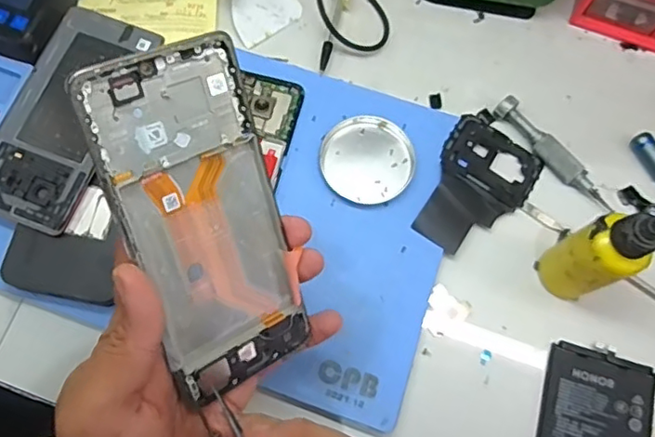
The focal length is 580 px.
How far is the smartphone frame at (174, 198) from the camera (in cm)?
26.9
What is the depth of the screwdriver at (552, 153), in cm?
40.8
